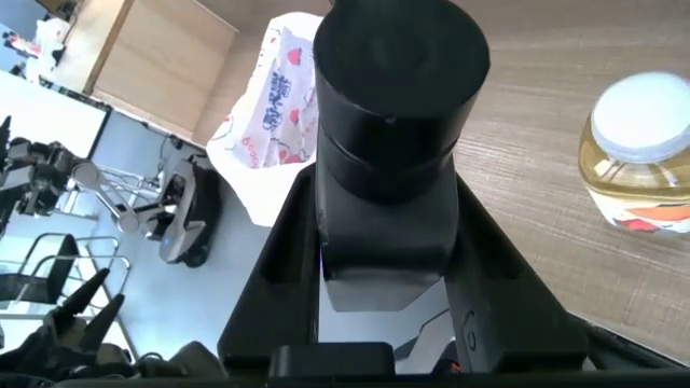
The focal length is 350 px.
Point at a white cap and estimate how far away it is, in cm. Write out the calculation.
Pixel: (640, 114)
Edge pixels: (640, 73), (640, 163)
Size in pixels = 163 − 73 = 90 px
True size ≈ 4.1 cm
Depth = focal length × true size / size in pixels = 350 × 4.1 / 90 = 15.9 cm
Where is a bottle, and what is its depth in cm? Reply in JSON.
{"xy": [633, 157], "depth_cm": 16.3}
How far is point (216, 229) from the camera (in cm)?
225.2
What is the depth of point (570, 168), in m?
0.334
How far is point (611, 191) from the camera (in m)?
0.198
